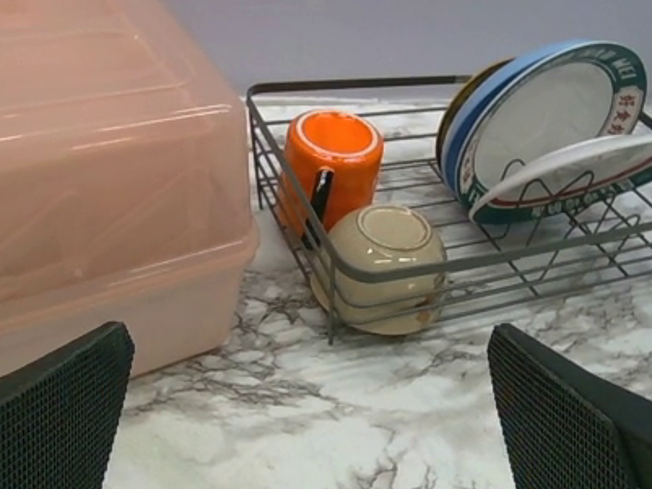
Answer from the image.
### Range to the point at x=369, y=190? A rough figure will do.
54 centimeters

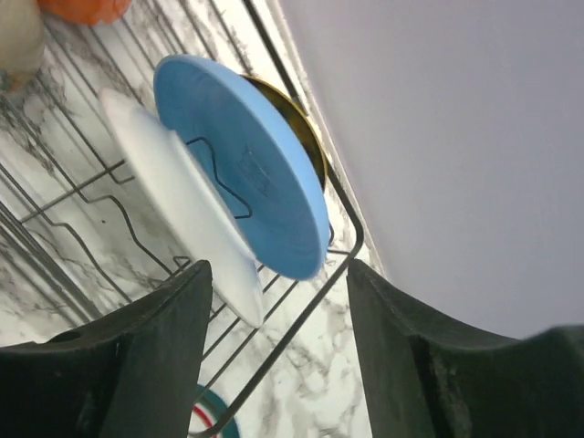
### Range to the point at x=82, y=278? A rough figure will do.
30 centimeters

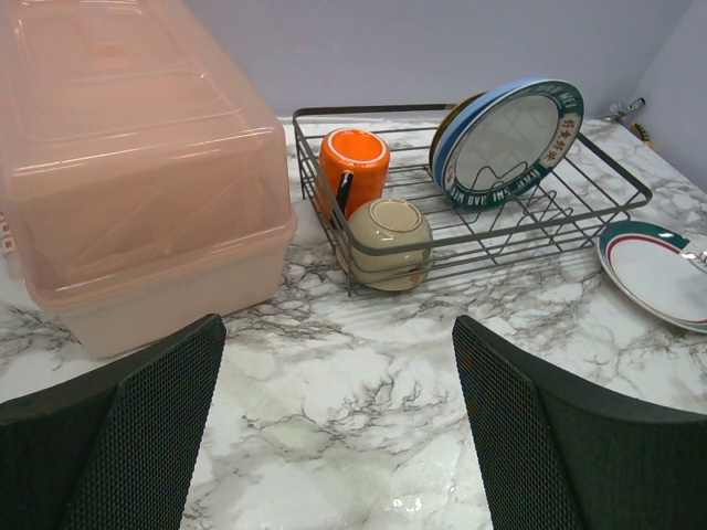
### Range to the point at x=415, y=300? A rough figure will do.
51 centimeters

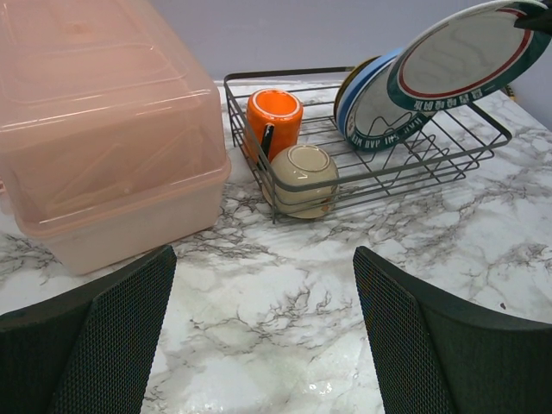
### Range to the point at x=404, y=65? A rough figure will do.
40 centimeters

